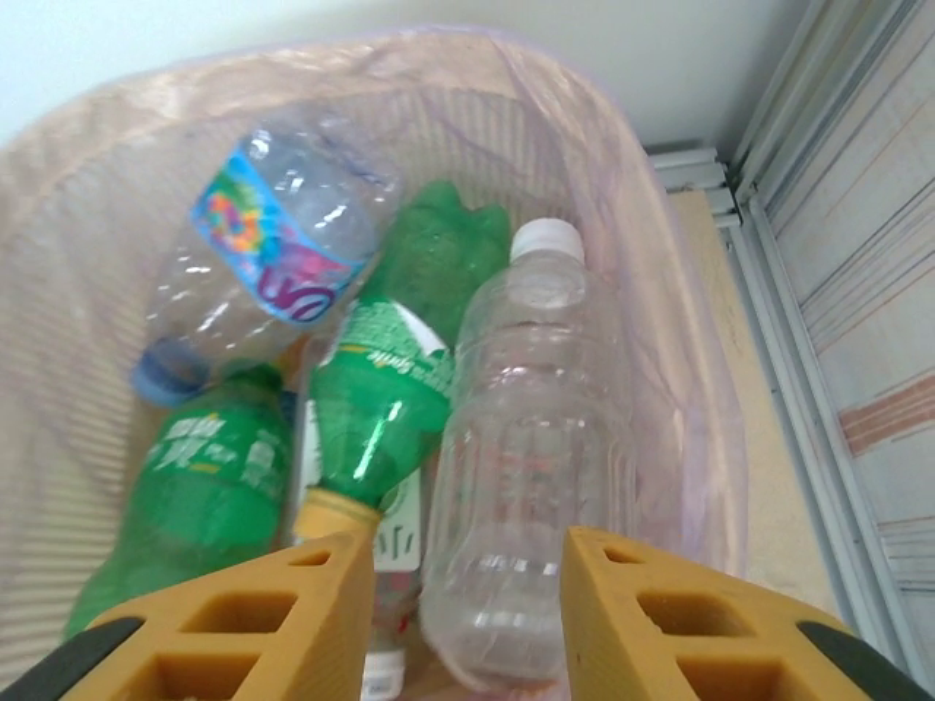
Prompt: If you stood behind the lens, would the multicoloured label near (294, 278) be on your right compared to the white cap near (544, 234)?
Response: no

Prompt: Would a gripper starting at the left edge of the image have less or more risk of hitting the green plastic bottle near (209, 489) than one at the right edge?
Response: more

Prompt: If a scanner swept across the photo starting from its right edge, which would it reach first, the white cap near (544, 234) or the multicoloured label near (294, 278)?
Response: the white cap

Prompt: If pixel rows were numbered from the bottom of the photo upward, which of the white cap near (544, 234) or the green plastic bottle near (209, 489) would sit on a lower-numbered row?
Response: the green plastic bottle

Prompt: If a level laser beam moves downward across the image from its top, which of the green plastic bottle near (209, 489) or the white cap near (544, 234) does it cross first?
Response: the white cap

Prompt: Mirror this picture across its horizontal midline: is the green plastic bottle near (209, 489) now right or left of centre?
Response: left

